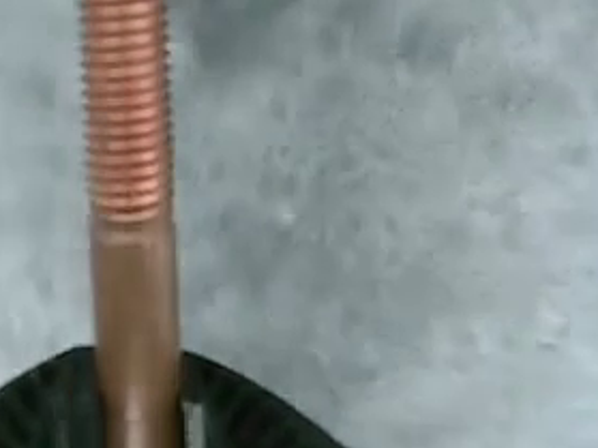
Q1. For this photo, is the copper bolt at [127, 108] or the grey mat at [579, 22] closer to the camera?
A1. the copper bolt

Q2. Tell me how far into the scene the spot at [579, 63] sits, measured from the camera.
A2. 16.8 centimetres

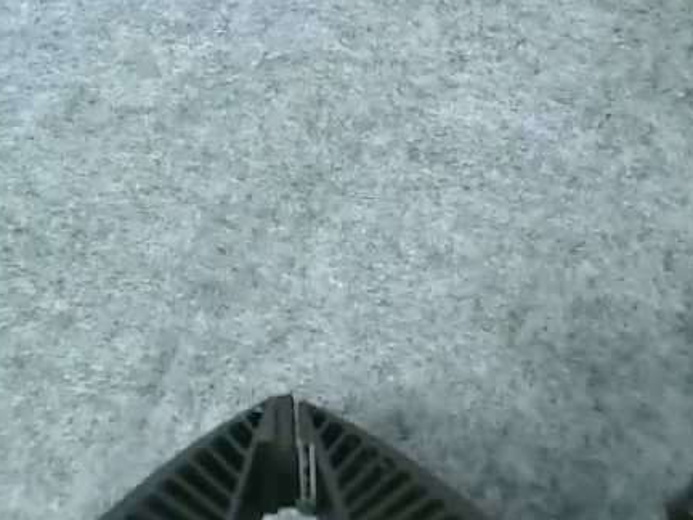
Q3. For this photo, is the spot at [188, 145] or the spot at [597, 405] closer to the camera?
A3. the spot at [597, 405]

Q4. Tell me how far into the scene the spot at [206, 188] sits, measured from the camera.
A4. 19.9 centimetres

